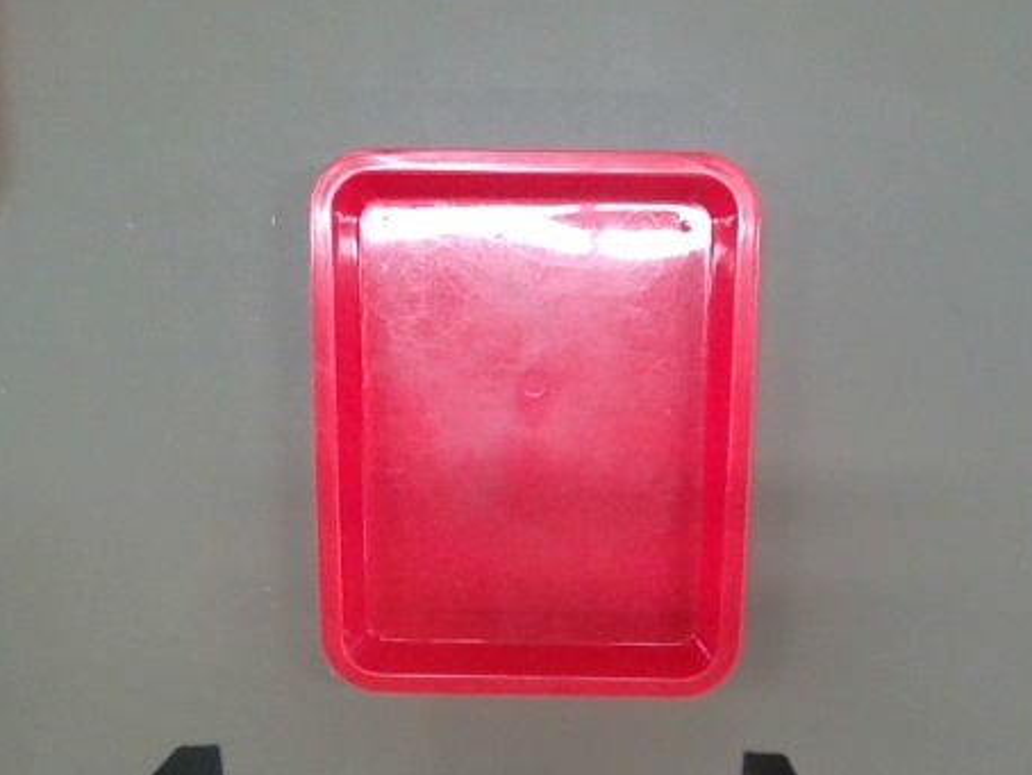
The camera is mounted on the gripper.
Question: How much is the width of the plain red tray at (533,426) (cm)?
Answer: 26.7

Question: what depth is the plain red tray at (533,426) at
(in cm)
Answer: 56.2

